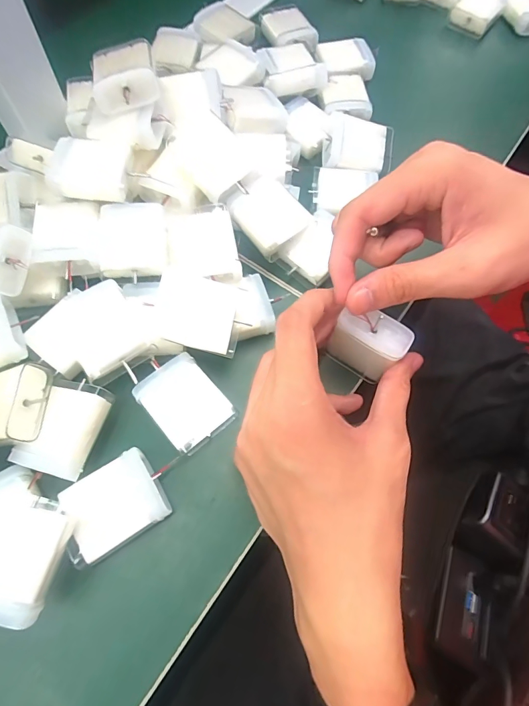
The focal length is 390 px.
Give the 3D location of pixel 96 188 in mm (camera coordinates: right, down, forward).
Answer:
(-110, -108, 257)

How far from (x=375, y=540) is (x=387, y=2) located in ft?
1.772

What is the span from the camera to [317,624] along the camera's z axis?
0.180 metres

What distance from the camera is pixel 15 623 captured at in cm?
17.2

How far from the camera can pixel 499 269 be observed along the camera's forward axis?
0.190 m

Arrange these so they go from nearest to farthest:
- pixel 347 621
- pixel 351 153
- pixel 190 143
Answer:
pixel 347 621 < pixel 190 143 < pixel 351 153

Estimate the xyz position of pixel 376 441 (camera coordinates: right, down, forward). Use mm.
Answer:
(56, 44, 195)

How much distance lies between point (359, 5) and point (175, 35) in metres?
0.217

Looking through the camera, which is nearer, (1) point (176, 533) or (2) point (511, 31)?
(1) point (176, 533)

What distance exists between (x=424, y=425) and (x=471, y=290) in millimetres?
246

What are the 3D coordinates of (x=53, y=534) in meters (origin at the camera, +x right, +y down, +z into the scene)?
(-0.106, 0.091, 0.197)

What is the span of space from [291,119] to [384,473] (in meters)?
0.283

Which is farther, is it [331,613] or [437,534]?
[437,534]

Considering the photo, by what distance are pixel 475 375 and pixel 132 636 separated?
0.368 meters

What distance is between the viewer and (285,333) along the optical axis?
0.614 feet

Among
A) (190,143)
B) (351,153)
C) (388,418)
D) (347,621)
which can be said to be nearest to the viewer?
(347,621)

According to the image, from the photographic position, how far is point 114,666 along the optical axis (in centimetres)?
19.4

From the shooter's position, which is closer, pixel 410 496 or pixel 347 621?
pixel 347 621

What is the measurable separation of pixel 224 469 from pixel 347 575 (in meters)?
0.089

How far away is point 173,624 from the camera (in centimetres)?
20.2

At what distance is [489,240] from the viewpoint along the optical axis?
0.188m

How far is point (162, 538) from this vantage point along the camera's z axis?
214mm

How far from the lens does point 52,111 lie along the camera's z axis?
0.300 m
